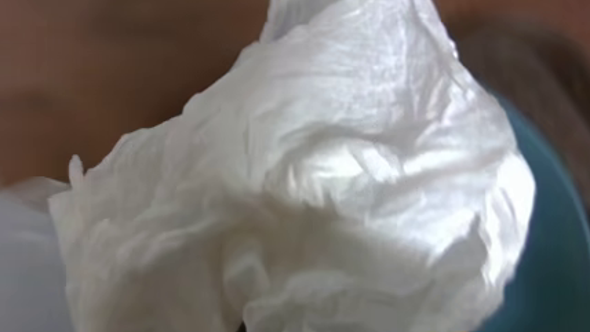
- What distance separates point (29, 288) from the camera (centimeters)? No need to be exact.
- It's roughly 24 centimeters from the lens.
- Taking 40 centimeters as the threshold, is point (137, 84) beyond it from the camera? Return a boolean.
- false
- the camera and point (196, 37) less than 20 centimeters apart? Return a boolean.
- false
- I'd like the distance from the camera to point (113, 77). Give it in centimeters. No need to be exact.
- Maybe 28 centimeters.
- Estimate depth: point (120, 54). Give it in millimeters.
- It's roughly 282 millimeters from the lens.
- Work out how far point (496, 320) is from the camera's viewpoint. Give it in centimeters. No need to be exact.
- Close to 24 centimeters.
